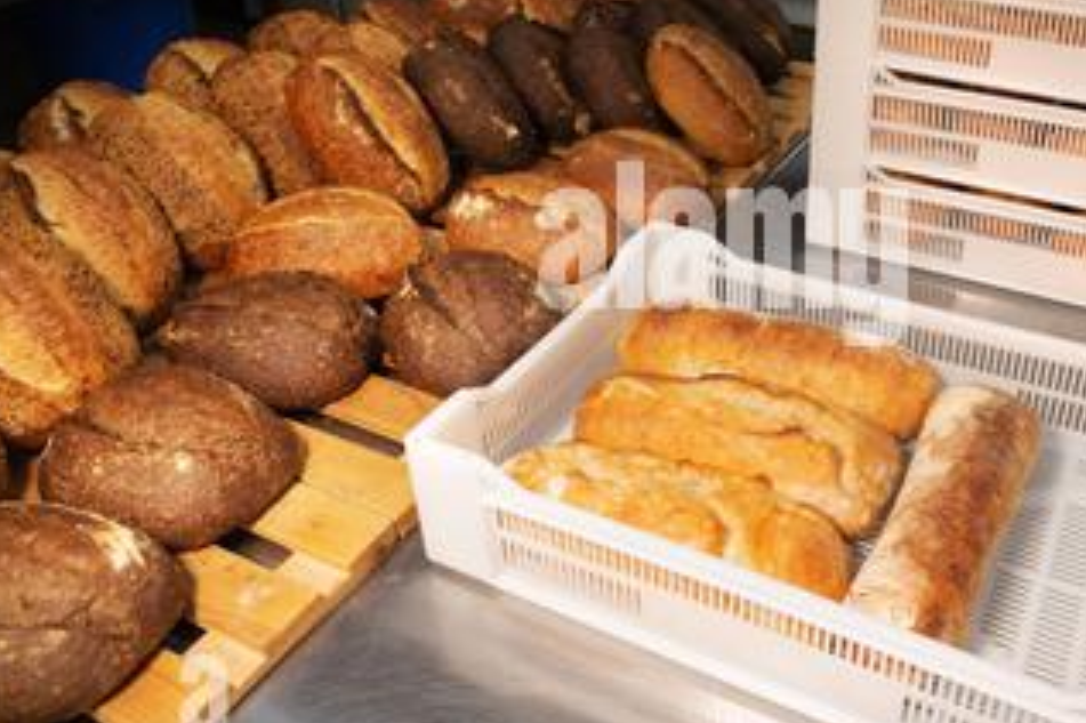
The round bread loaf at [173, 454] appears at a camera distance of 87.7 cm.
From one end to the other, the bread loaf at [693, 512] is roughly 23.2 cm.
